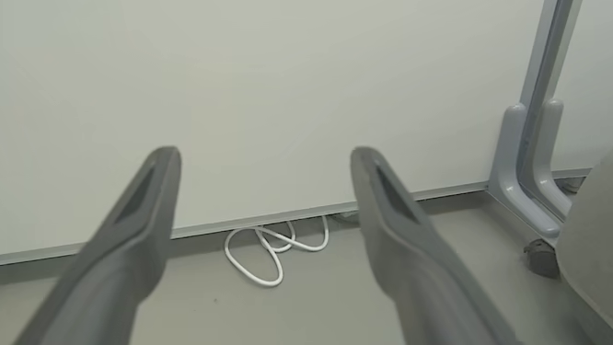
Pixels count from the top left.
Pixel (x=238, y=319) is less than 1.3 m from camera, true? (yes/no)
Yes.
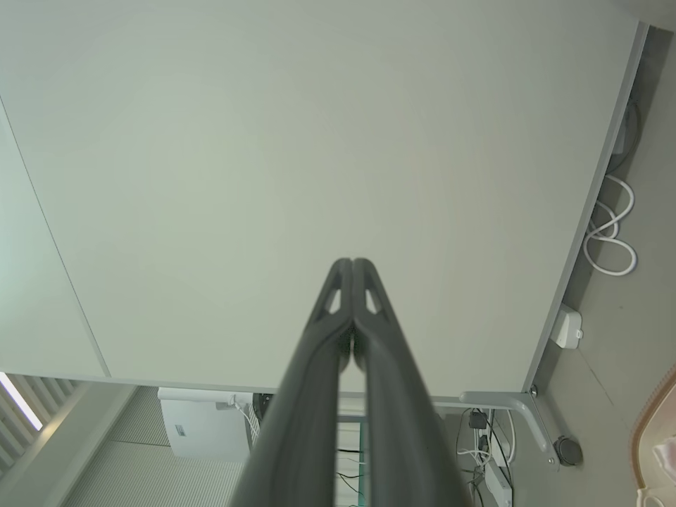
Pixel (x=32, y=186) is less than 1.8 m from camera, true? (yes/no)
Yes.
